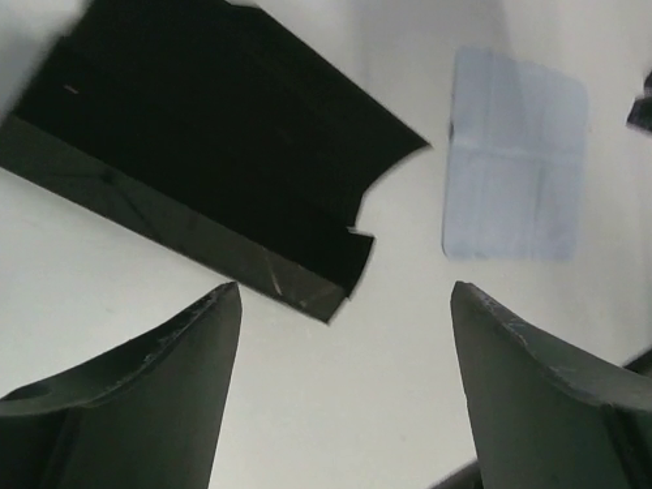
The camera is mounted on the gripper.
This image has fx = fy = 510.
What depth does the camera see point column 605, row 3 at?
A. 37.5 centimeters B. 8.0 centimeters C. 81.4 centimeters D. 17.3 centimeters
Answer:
A
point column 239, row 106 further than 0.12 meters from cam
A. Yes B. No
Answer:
A
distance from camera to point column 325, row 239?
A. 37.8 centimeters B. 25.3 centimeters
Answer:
B
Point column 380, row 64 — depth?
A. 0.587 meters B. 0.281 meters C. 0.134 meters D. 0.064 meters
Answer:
B
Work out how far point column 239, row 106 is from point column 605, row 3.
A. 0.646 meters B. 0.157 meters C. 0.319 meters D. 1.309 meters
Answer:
C
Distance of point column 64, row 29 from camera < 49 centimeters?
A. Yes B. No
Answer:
A
